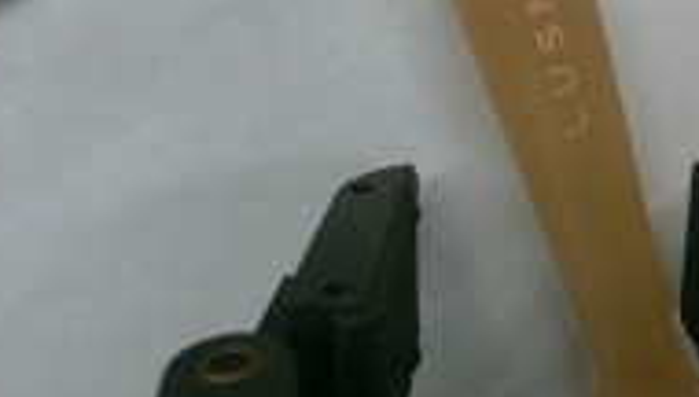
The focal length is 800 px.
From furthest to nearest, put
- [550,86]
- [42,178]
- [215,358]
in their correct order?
[42,178] > [550,86] > [215,358]

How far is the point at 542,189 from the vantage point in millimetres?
100

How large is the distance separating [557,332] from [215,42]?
6.3 cm

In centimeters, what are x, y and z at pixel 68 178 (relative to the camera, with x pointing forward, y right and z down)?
(11.8, -3.8, -0.3)

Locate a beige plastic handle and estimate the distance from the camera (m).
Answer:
(557,101), 0.098 m

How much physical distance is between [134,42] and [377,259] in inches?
2.33

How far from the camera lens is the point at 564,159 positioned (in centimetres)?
9.9

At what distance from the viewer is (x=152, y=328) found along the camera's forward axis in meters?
0.116

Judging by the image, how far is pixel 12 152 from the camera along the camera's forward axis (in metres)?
0.119

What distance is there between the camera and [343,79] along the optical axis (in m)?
0.114

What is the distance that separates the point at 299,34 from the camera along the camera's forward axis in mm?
115

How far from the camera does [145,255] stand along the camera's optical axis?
11.6 cm

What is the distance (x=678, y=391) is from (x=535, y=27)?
0.050 meters

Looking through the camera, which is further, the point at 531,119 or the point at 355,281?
the point at 531,119

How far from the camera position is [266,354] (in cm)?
6.9

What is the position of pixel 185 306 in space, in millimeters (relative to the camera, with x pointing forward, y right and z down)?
(115, -22, 15)

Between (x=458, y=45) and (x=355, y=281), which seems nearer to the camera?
(x=355, y=281)

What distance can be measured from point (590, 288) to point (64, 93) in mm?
77
